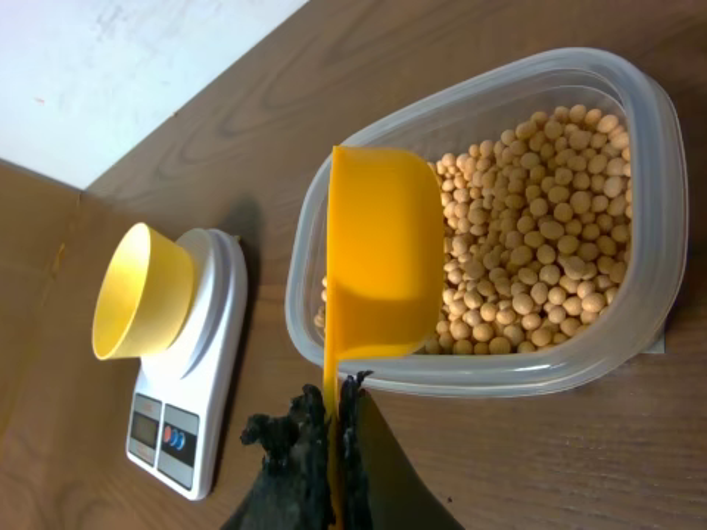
From the viewpoint of this photo, the surface at [564, 175] is 6.9 inches away.
The surface at [578, 192] is at a depth of 6.7 inches.
Between the surface at [198, 22] and the surface at [637, 379], the object deeper in the scene is the surface at [198, 22].
The distance from the camera to the surface at [148, 231] is 14.9 inches.
Of the two, the surface at [473, 127] and the surface at [75, 158], the one nearest the camera is the surface at [473, 127].
A string stretched from the surface at [637, 379] to the surface at [578, 192] would measure 3.0 inches.
